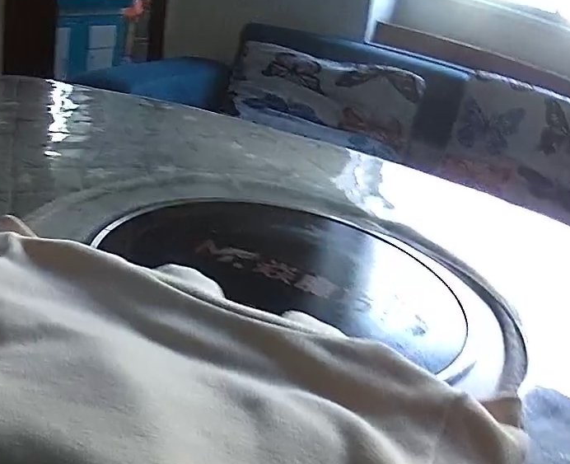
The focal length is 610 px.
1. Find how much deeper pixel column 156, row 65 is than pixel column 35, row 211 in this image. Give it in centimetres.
About 143 cm further away.
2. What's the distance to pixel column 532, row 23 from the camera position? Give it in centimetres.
231 cm, roughly.
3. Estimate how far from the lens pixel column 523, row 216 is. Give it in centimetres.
Somewhere near 59 cm.
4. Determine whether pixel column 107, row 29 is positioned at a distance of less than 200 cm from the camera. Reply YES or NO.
NO
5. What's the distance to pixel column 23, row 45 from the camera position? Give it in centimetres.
Maybe 260 cm.
